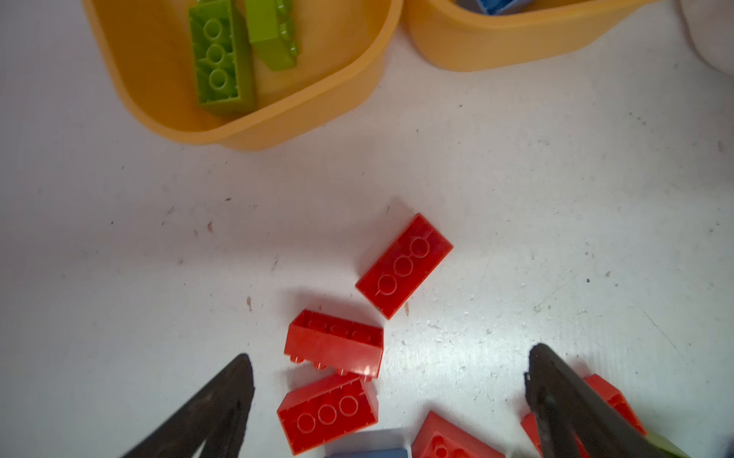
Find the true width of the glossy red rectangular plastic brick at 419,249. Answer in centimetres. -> Approx. 3.1 centimetres
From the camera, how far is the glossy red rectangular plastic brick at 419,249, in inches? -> Approx. 6.8 inches
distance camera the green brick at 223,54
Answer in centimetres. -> Approx. 17.9 centimetres
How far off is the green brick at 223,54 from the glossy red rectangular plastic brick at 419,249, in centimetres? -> Approx. 18.6 centimetres
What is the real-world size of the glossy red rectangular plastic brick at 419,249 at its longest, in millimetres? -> Approx. 63 millimetres
